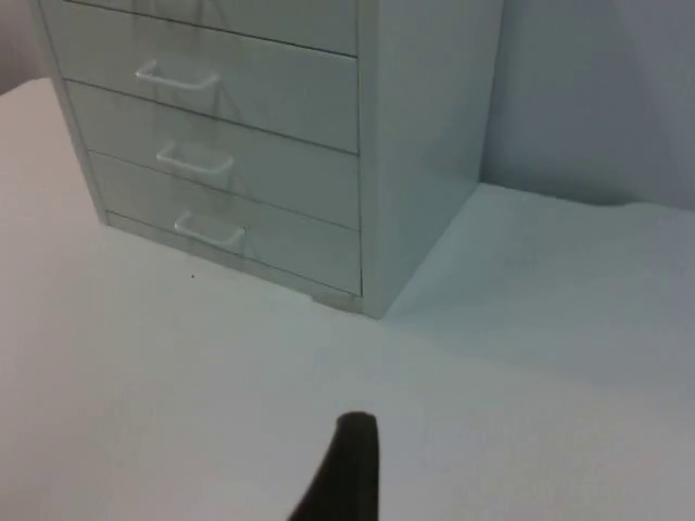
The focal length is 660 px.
Tell me the distance from the viewpoint to the cabinet at <240, 130>. ~54.6cm.
How far is the spot at <447, 203> from me, looking through this camera? ~70.0cm.
how far between the spot at <218, 331> and the cabinet at <240, 130> ~18.4cm.
The spot at <645, 351> is how far from the camera? ~57.9cm.
Tell me how far into the scene the spot at <218, 331> sits, measured from the camera. ~60.8cm.
